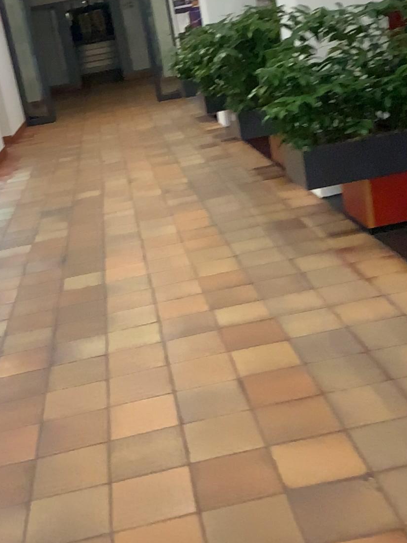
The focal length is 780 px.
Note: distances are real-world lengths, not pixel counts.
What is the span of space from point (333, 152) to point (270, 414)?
191 cm

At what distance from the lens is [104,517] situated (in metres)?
2.33

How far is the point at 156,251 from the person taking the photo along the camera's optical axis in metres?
4.68

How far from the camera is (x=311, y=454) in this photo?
2439mm

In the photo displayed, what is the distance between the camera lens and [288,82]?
4255 millimetres

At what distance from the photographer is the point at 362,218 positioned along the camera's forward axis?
435cm

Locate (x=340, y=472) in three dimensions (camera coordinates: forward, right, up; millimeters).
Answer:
(2323, 394, -577)

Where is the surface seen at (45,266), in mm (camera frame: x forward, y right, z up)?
(4825, -971, 31)

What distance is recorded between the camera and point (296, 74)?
4.20 meters

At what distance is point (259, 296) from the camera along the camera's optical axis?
3.76 metres

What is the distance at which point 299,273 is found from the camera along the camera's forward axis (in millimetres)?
3931

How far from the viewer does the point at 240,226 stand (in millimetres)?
4848

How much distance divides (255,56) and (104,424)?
2.61m

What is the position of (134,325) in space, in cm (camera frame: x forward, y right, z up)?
(370, -32, -25)
